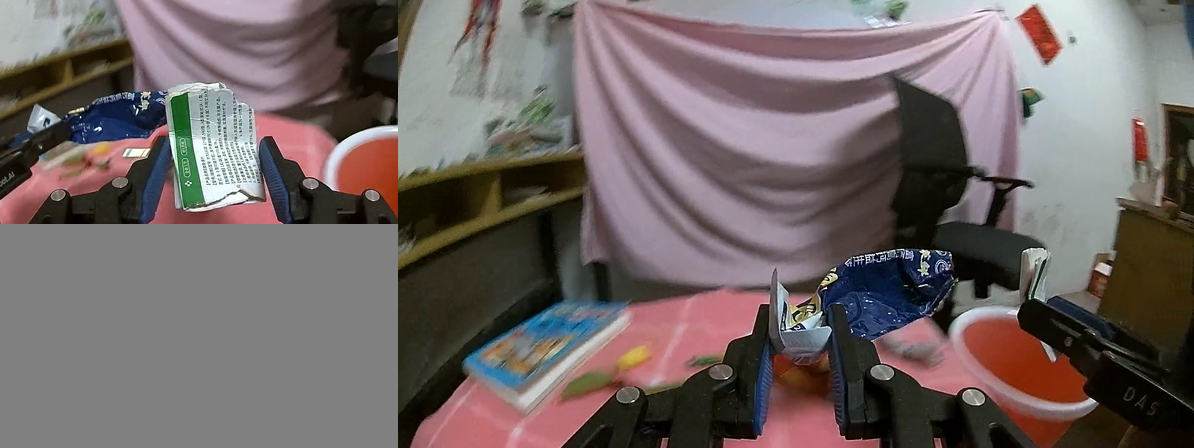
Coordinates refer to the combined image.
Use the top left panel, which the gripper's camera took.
Determine the physical width of the flattened white-and-green medicine box at <215, 149>. (in centimetres)

4.4

Give me the depth of the flattened white-and-green medicine box at <215, 149>. (in centimetres)

10.5

